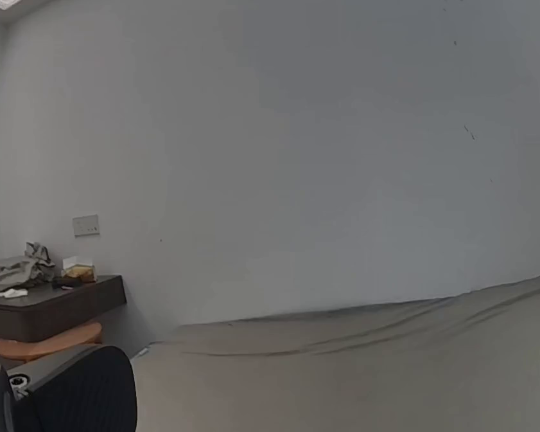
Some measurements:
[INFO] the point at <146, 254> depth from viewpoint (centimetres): 164.0
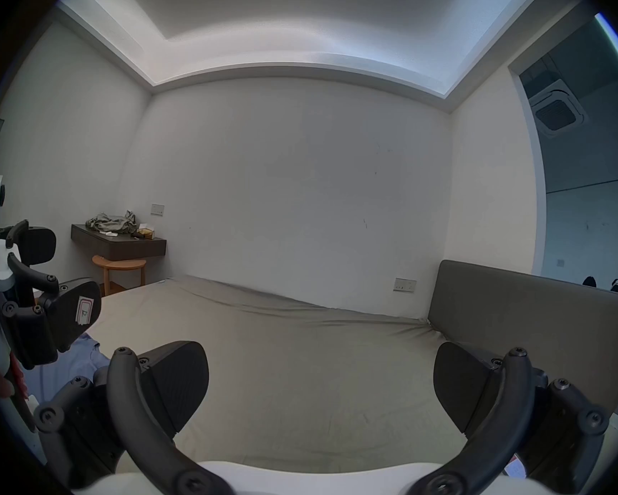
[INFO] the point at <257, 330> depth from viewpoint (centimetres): 92.3
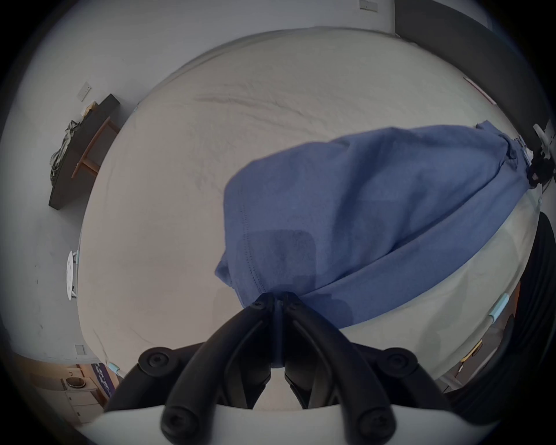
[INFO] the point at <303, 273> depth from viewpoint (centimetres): 11.1
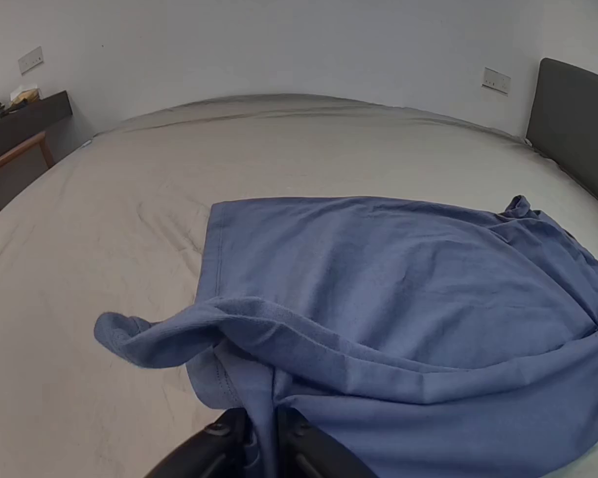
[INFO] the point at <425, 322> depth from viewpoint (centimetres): 21.5
